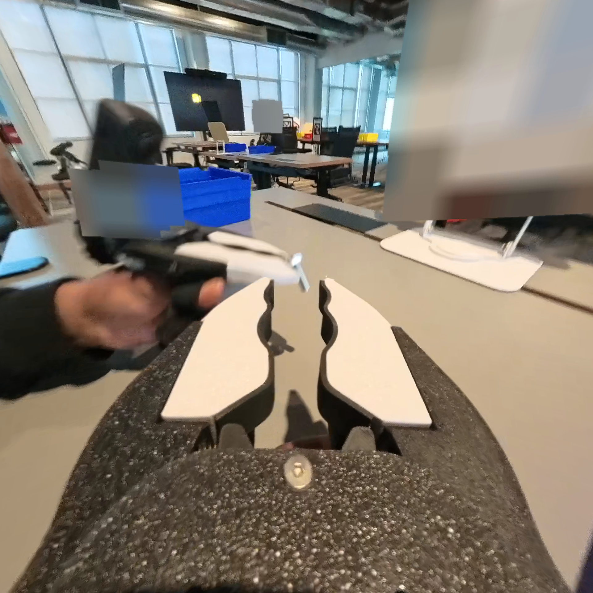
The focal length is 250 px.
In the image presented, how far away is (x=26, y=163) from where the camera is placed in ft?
13.588

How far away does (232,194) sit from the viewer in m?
0.559

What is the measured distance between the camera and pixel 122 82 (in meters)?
1.699

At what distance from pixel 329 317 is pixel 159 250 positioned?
0.139 meters

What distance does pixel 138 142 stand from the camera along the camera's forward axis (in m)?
0.169

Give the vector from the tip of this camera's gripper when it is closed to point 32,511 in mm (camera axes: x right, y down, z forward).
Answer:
(-161, 142, 9)

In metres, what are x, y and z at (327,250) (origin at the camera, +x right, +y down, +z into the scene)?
(0.059, -0.086, 0.468)

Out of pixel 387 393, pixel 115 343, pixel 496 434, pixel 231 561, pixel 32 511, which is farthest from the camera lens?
pixel 115 343

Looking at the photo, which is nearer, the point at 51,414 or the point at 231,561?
the point at 231,561

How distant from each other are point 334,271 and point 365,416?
1.149 feet

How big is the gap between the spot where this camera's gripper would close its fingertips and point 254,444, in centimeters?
13.0

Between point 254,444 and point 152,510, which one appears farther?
point 254,444

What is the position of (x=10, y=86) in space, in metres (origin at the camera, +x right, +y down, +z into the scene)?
(-4.808, -3.525, 4.185)

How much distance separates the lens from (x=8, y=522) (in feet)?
0.486

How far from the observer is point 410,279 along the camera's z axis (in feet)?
1.235

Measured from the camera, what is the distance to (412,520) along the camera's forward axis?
4.2 centimetres

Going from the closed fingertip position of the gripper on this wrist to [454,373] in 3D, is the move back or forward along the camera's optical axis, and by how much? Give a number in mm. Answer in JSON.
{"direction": "forward", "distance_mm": 92}

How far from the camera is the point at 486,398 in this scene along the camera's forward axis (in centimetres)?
21.3

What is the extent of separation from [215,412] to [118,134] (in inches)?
7.44

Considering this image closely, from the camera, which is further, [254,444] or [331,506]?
[254,444]

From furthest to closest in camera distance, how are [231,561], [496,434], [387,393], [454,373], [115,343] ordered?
[454,373]
[115,343]
[496,434]
[387,393]
[231,561]

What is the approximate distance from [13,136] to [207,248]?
10.143ft

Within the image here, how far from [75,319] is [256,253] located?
6.12 inches

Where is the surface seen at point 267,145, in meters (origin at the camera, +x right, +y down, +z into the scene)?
(-0.418, -2.154, 3.559)

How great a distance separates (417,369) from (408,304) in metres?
0.274

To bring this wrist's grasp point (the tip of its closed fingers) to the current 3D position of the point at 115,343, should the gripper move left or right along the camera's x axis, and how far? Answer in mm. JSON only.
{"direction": "left", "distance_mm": 155}

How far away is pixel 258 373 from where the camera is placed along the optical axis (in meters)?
0.073
